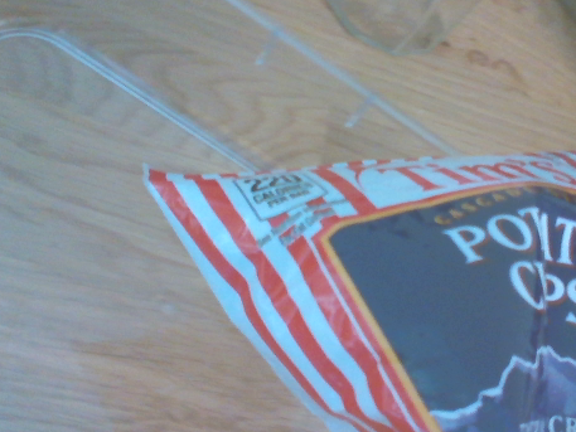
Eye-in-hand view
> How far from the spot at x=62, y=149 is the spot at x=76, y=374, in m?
0.09 metres
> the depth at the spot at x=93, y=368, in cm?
29 centimetres
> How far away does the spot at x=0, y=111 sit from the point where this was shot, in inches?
12 inches
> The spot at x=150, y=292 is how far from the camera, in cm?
31 centimetres
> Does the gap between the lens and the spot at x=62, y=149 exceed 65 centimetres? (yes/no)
No
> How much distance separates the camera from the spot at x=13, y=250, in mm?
299 millimetres
